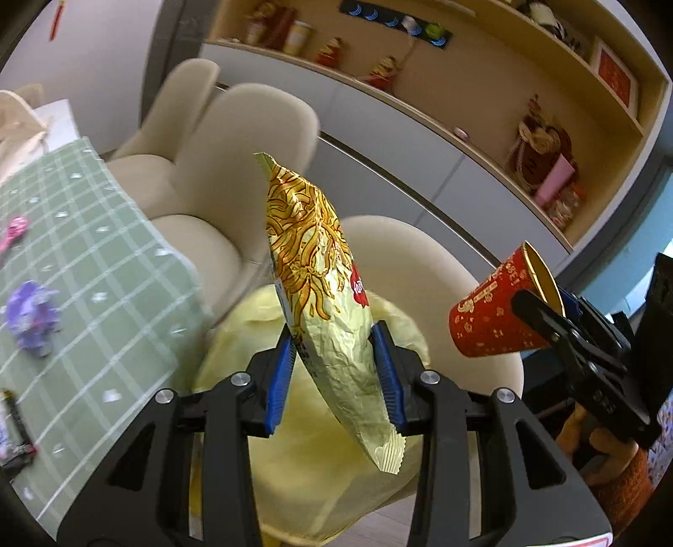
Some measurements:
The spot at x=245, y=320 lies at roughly 20.7 cm from the camera.
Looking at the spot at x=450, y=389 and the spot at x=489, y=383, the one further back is the spot at x=489, y=383.
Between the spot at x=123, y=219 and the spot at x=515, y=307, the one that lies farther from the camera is the spot at x=123, y=219.
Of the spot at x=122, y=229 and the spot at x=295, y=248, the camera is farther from the spot at x=122, y=229.
